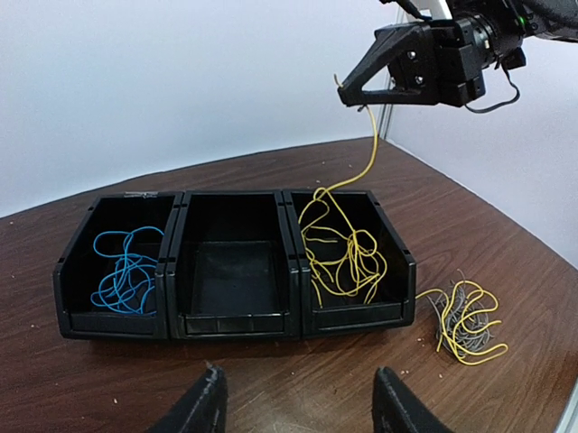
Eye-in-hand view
The distance between the camera and the spot at (x=83, y=186) comes out to 49.6 centimeters.
The direct distance between the spot at (x=526, y=247) and the spot at (x=184, y=351) works out to 58.8 centimeters.
The z-distance from the camera to the spot at (x=244, y=126) is 63.1 centimeters.
